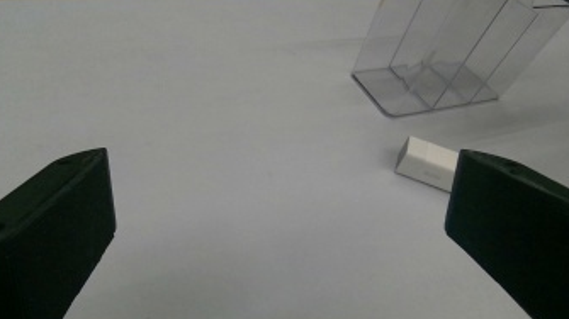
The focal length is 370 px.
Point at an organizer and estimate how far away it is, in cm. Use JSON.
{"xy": [469, 14], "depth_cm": 22.9}
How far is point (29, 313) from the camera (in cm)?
6.3
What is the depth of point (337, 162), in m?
0.242
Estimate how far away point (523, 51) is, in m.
0.281
